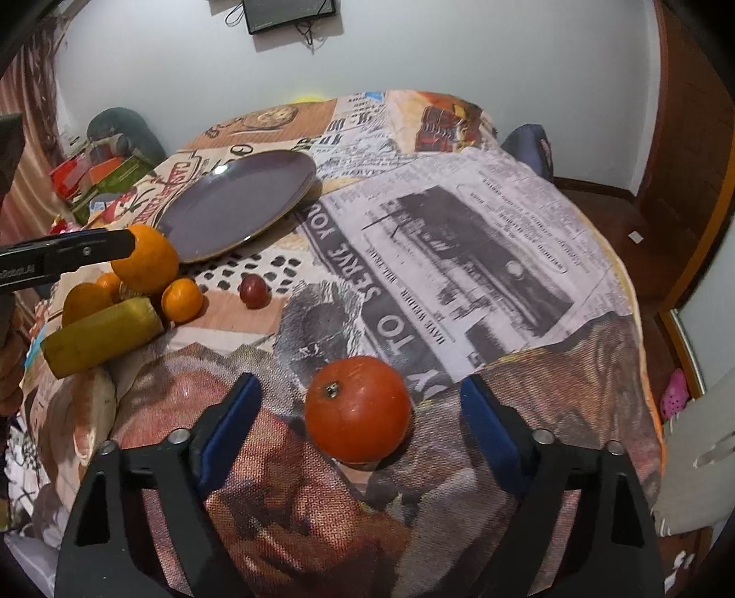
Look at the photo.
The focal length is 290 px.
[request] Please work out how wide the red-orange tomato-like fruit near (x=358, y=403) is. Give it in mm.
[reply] 46
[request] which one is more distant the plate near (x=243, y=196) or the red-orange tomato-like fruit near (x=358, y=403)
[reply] plate
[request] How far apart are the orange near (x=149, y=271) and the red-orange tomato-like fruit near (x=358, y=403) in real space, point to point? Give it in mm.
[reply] 171
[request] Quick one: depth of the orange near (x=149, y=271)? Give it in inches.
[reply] 6.4
